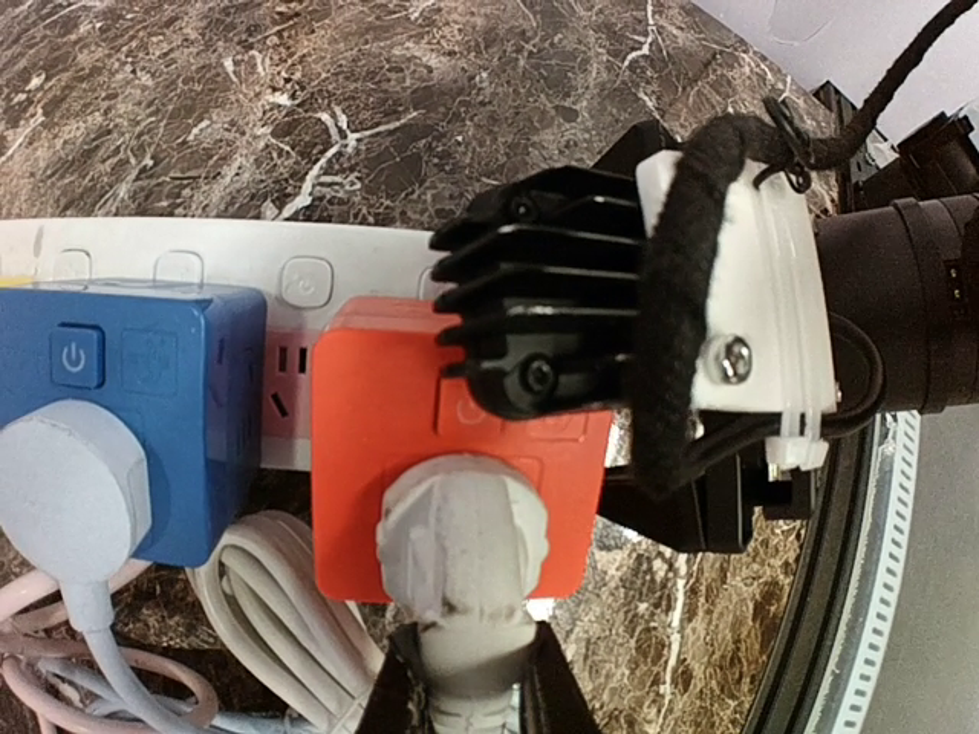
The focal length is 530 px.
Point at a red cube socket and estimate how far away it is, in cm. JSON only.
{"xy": [389, 413], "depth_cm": 9.1}
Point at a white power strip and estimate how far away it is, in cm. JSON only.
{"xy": [308, 268], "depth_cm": 13.7}
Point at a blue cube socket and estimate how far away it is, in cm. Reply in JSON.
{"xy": [169, 355], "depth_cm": 8.7}
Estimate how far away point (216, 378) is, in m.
0.097
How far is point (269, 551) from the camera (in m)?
0.128
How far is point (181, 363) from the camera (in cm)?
8.8
